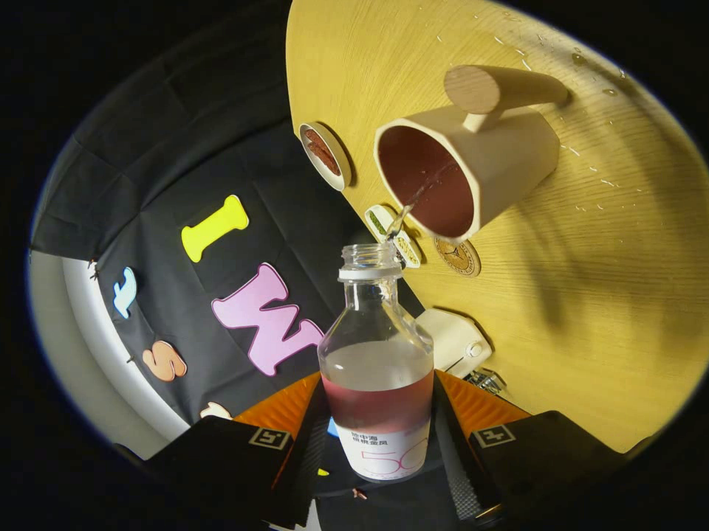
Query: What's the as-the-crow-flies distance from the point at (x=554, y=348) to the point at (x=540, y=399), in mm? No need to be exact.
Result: 247
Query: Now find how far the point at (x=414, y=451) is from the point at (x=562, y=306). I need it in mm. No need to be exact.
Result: 232
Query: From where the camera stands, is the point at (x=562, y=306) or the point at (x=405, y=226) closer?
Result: point at (x=562, y=306)
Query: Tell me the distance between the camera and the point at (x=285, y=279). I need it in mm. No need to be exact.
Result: 752
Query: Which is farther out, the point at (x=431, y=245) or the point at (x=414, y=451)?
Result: point at (x=431, y=245)
